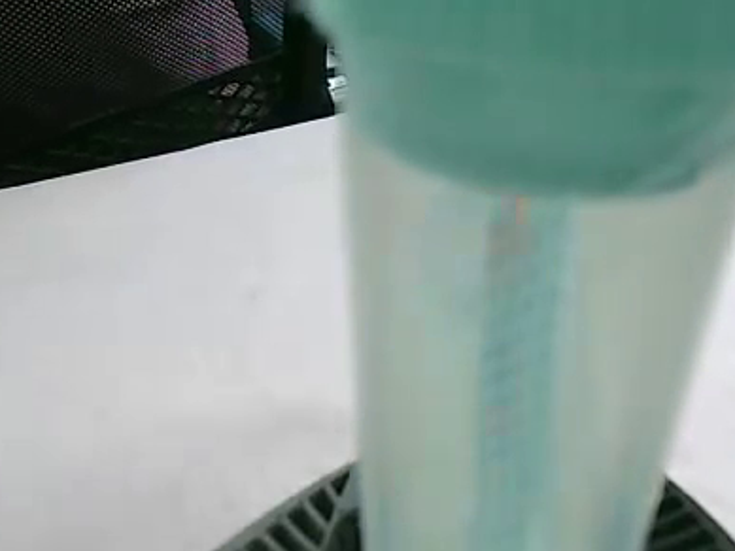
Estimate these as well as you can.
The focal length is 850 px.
Find the depth of point (299, 278). In centimetres, please. Tell me briefly.
=> Estimated at 36.9 cm.
What's the camera's distance to point (299, 467), in centimetres? Tell me briefly.
=> Roughly 28.1 cm from the viewpoint.
depth of point (178, 472)
In centimetres, please. Tell me briefly.
=> Maybe 28.2 cm.
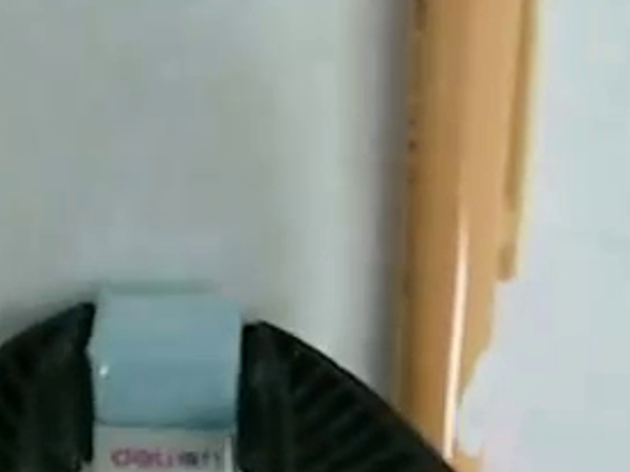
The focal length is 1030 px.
Find the depth of point (383, 237). In centimetres, please. Tell me briefly.
=> Estimated at 15.0 cm.
What's the camera's distance to point (335, 425), in centimetres? Tell me briefly.
=> Roughly 11.6 cm from the viewpoint.
depth of the orange pen at pixel (463, 90)
In centimetres, please. Tell me briefly.
=> Maybe 14.0 cm.
